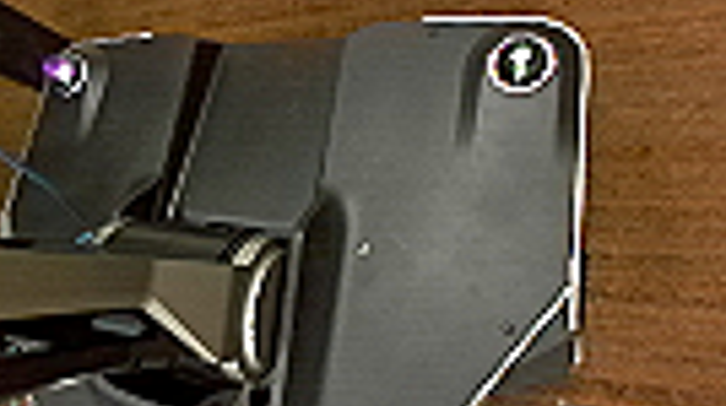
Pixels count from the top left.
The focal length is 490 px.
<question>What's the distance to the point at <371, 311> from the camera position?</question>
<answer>431 millimetres.</answer>
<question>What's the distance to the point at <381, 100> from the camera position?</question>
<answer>481 millimetres.</answer>
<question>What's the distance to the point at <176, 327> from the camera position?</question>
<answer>331 millimetres.</answer>
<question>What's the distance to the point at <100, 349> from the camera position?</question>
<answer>292 millimetres.</answer>
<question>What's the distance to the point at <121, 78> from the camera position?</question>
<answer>589 millimetres.</answer>
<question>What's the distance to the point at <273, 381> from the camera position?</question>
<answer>417 millimetres.</answer>
